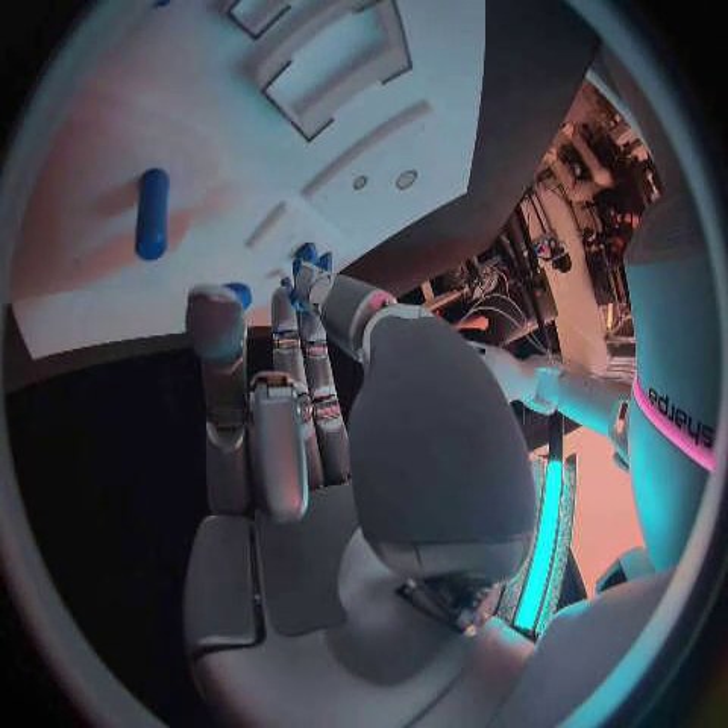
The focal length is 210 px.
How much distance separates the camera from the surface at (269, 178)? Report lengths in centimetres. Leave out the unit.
11.3
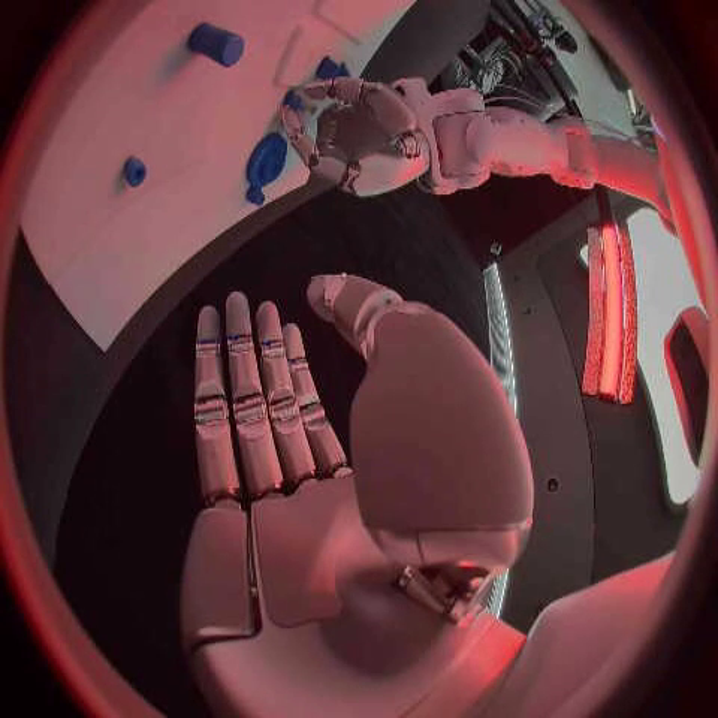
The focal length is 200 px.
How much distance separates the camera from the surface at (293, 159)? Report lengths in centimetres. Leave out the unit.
24.2
